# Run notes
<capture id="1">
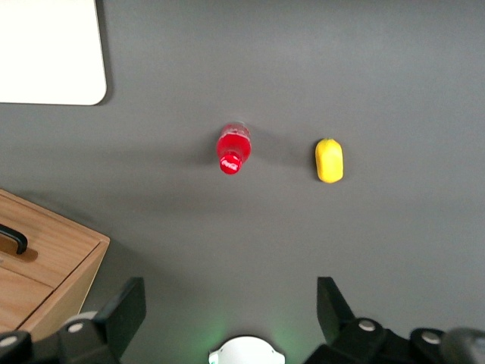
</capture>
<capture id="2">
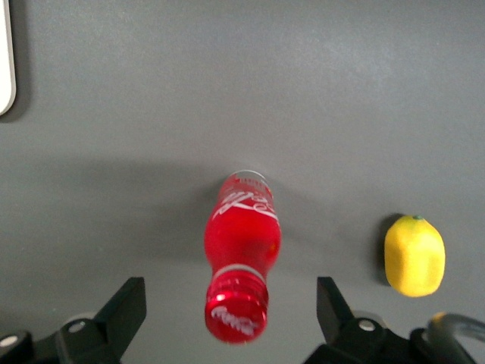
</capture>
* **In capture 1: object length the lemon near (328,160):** 7.8 centimeters.
